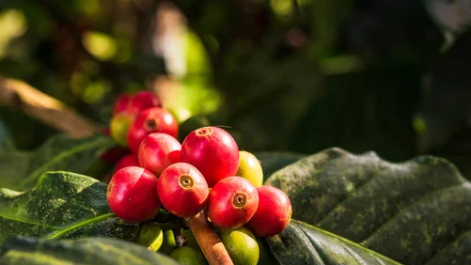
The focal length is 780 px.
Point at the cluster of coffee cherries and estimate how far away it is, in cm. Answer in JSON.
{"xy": [192, 178], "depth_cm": 18.5}
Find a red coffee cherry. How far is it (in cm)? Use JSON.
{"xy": [211, 153], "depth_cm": 19.3}
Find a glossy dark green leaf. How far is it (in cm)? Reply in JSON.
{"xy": [38, 215], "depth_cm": 20.0}
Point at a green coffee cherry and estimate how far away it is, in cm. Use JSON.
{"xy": [242, 249], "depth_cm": 19.0}
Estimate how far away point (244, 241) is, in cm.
19.1
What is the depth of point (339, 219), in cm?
21.3
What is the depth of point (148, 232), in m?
0.197
